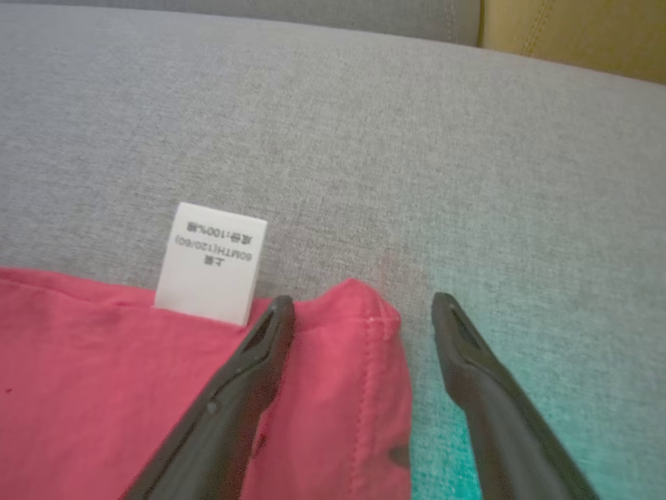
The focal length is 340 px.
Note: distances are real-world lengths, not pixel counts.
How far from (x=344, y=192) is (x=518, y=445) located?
3.98 inches

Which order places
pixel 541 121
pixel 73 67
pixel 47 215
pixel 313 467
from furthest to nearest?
pixel 73 67, pixel 541 121, pixel 47 215, pixel 313 467

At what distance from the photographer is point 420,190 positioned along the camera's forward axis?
135 mm

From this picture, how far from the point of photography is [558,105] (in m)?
0.171

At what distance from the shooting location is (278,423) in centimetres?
8.6

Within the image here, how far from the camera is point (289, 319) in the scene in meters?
0.098

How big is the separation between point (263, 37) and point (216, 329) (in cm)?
17.8

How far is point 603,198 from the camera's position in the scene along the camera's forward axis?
0.135 meters

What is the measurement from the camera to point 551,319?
106 millimetres

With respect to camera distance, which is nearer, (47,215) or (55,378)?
(55,378)

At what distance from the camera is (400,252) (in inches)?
4.71

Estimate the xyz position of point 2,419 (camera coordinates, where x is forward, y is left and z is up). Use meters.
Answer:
(0.090, 0.088, -0.045)

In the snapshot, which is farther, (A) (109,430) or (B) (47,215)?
(B) (47,215)

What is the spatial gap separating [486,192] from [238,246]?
0.319 ft

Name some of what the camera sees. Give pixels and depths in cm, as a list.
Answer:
- tag [211, 263]: 10.1 cm

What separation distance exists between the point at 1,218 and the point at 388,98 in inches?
6.53

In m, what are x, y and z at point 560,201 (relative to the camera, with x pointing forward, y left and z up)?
(0.133, -0.092, 0.020)

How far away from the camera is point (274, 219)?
0.418 ft
